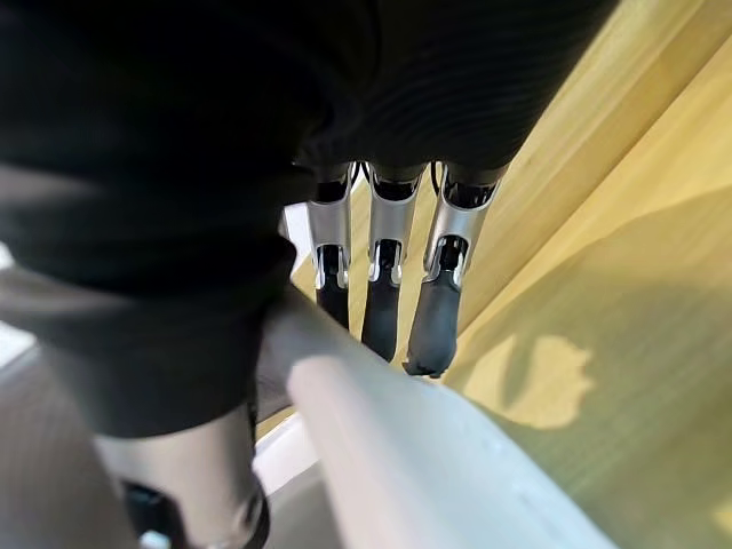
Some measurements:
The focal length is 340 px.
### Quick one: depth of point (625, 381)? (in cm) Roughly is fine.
Approximately 8 centimeters

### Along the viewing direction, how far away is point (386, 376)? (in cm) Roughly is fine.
Approximately 7 centimeters

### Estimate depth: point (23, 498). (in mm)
Approximately 91 millimeters

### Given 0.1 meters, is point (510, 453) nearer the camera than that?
Yes

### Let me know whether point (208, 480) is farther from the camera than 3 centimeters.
Yes

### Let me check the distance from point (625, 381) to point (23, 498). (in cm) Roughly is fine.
Approximately 16 centimeters

